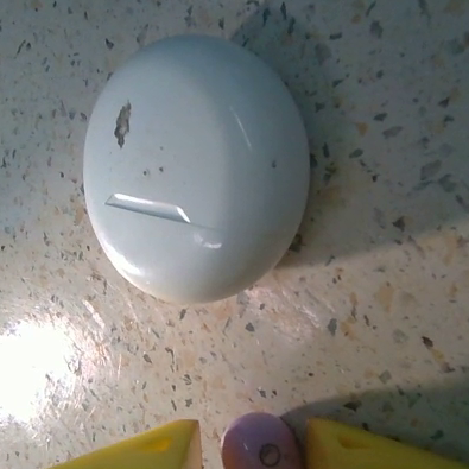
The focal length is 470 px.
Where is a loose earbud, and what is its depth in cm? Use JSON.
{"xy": [264, 467], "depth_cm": 8.6}
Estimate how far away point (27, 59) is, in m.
0.134
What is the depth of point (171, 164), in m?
0.078
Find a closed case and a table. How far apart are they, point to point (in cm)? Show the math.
Closed case: at (197, 165), depth: about 7.5 cm
Table: at (458, 278), depth: about 7.4 cm
Gap in the image plane: about 4.6 cm
Depth gap = 7.5 - 7.4 = 0.1 cm
Straight-line distance = sqrt(gap in the image plane^2 + depth gap^2) = sqrt(4.6^2 + 0.1^2) = 4.6 cm
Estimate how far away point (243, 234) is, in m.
0.076
